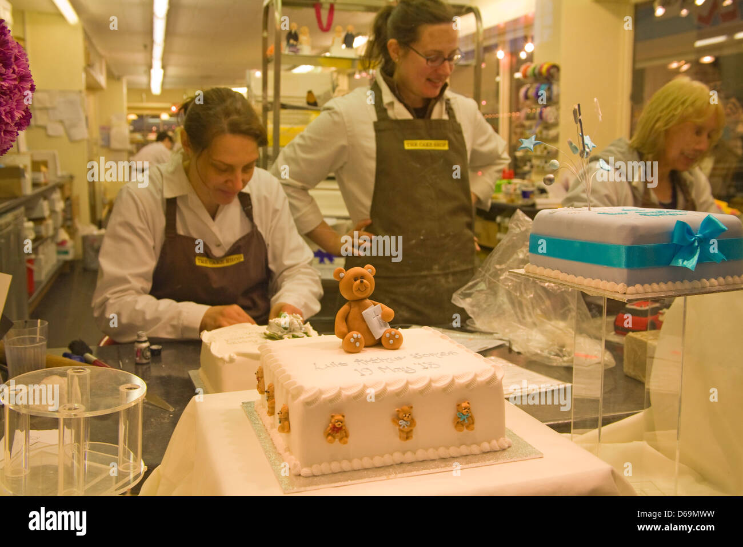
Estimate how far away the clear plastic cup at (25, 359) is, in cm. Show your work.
Endpoints: (13, 337), (13, 377)
Actual size ≈ 7.3 cm
Size in pixels = 377 - 337 = 40 px
Focal length ≈ 670 px
Distance from the camera = focal length * actual size / size in pixels = 670 * 7.3 / 40 = 122.3 cm
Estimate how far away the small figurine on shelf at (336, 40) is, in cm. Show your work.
Endpoints: (337, 25), (335, 55)
Actual size ≈ 16.4 cm
Size in pixels = sqrt((337 - 335)^2 + (55 - 25)^2) = 30 px
Distance from the camera = focal length * actual size / size in pixels = 670 * 16.4 / 30 = 366.3 cm
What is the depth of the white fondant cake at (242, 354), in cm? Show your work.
Endpoints: (201, 340), (277, 340)
Actual size ≈ 15.1 cm
Size in pixels = 277 - 201 = 76 px
Distance from the camera = focal length * actual size / size in pixels = 670 * 15.1 / 76 = 133.1 cm
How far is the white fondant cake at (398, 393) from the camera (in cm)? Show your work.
Endpoints: (258, 409), (502, 383)
Actual size ≈ 32.5 cm
Size in pixels = sqrt((502 - 258)^2 + (409 - 383)^2) = 245 px
Distance from the camera = focal length * actual size / size in pixels = 670 * 32.5 / 245 = 88.9 cm
